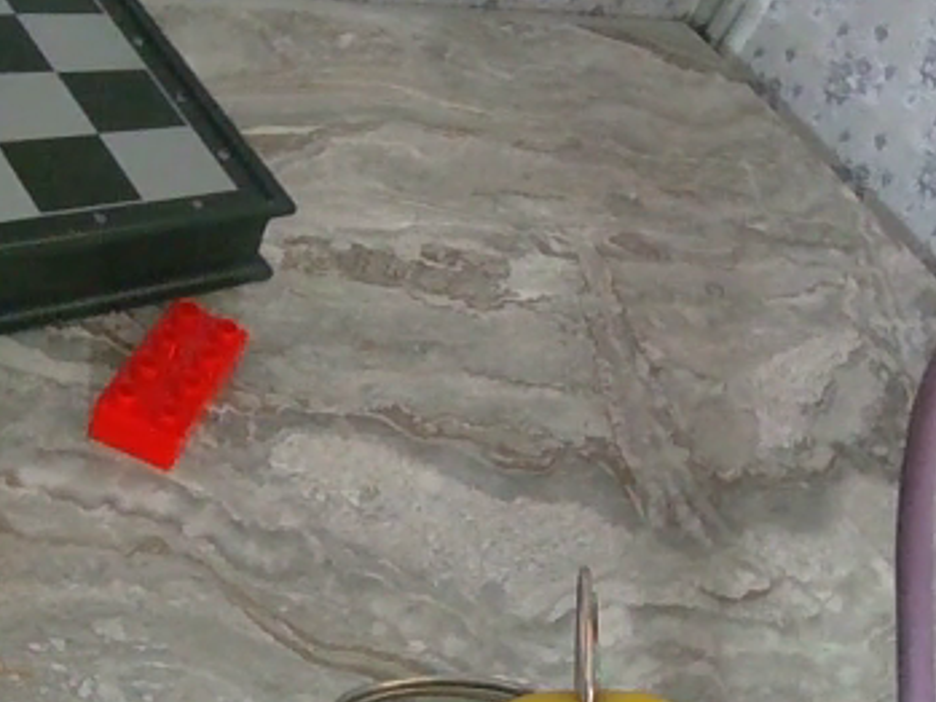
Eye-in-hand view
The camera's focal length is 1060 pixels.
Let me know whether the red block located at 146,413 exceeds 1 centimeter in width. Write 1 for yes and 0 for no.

1

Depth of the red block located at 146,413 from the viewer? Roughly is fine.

37 centimeters

